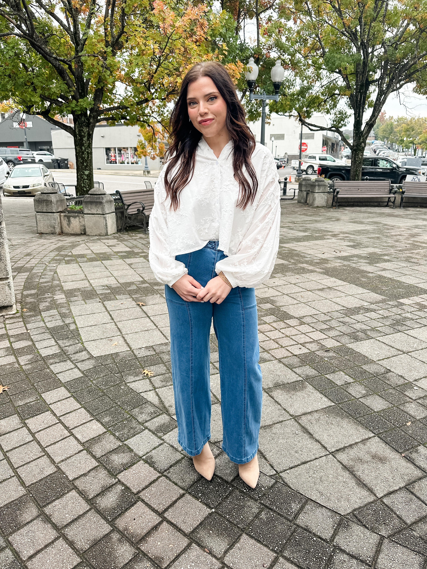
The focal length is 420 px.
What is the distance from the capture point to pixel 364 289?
5.73m

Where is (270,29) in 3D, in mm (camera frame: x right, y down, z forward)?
(2010, -9038, 14875)

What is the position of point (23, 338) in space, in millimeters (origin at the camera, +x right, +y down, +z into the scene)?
(-1880, 535, 4152)

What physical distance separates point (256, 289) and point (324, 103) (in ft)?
45.5

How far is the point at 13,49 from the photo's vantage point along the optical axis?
8.91 metres

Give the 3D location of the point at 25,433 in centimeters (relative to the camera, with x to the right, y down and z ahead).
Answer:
(-124, 98, 277)

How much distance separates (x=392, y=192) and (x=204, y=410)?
14877 millimetres

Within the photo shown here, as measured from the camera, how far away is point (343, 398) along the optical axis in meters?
3.15

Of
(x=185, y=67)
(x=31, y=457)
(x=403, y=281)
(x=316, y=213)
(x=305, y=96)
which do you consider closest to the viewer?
(x=31, y=457)

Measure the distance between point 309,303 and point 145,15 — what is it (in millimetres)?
8681

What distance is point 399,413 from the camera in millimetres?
2967

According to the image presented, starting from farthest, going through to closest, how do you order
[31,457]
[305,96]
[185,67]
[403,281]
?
[305,96], [185,67], [403,281], [31,457]

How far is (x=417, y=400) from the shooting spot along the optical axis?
123 inches

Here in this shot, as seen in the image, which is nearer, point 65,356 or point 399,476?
point 399,476

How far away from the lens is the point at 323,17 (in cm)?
1516

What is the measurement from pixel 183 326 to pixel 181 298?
6.1 inches

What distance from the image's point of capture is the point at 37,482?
2.36 m

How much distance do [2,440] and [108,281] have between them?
3432 millimetres

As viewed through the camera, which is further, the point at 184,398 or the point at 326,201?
the point at 326,201

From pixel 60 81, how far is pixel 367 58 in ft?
33.5

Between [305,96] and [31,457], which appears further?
[305,96]

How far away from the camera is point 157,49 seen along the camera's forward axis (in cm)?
938

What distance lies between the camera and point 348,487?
2.30 m
